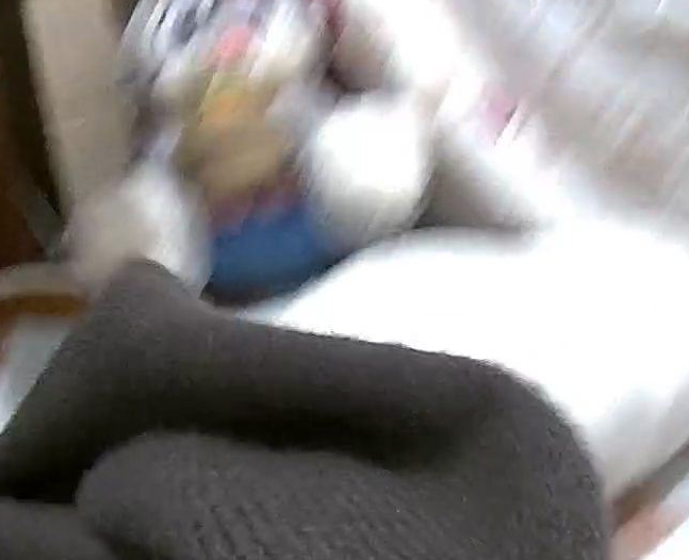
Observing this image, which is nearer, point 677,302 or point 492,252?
point 677,302

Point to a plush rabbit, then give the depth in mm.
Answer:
(233,96), 693 mm

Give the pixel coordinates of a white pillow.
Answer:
(554, 317)

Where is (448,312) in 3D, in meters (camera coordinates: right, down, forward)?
(0.058, 0.018, 0.437)

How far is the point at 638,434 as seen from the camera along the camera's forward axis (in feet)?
1.190

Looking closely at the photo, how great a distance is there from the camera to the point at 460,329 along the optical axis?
16.28 inches

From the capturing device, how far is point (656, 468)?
409 mm

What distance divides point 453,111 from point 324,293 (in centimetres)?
26.8

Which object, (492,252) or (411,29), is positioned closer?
(492,252)

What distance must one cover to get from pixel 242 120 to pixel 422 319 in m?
0.323

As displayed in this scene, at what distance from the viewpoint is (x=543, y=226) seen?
0.641 m

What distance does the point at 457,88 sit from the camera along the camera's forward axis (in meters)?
0.710

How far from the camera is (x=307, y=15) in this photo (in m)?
0.777

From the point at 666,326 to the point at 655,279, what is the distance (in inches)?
1.72

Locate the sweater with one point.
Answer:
[364,510]

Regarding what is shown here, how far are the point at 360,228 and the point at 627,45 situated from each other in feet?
0.898

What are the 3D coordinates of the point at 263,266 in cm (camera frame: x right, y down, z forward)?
(-7.3, -1.3, 71.2)

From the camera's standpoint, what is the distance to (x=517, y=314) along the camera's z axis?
0.420 meters

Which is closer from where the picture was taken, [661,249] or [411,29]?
[661,249]

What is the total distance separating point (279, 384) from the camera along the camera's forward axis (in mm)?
111
